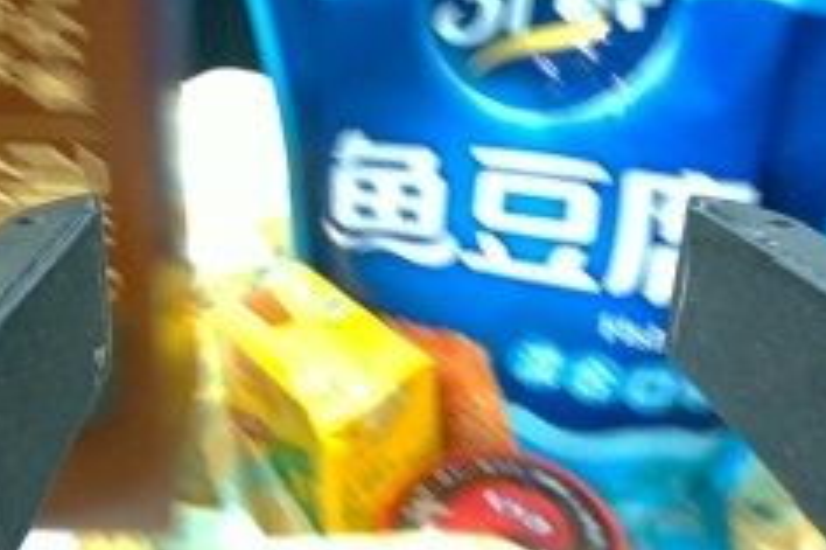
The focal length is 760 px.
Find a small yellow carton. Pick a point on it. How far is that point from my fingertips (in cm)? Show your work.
Where the fingertips would meet: pixel (380, 233), depth: about 11.2 cm
Small yellow carton: pixel (330, 380), depth: about 21.4 cm
Ahead = object depth - fingertip depth = 21.4 - 11.2 = 10.2 cm
Right of the fingertips: about -0.6 cm
Down from the fingertips: about 4.7 cm
Total distance = sqrt(ahead^2 + right^2 + down^2) = sqrt(10.2^2 + (-0.6)^2 + 4.7^2) = 11.2 cm
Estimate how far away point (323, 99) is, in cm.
22.5
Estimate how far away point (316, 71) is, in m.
0.22
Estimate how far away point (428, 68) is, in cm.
21.5
